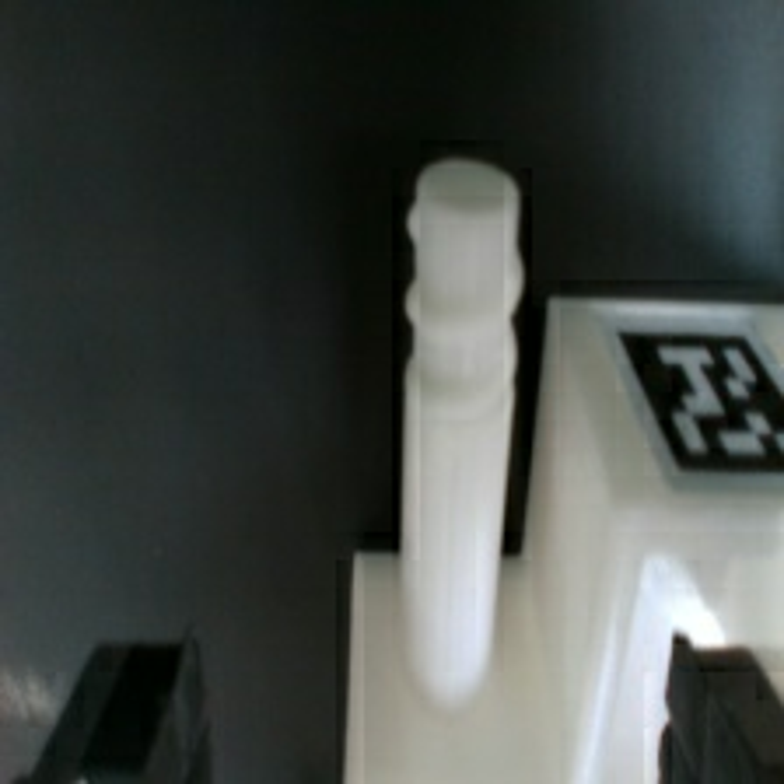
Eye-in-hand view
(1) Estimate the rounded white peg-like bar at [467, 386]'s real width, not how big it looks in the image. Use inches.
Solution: 0.6 in
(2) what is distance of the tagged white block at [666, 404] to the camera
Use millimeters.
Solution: 76 mm
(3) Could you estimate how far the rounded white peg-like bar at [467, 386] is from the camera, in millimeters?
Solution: 71 mm
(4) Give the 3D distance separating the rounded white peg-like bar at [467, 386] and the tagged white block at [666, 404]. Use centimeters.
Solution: 2.8 cm
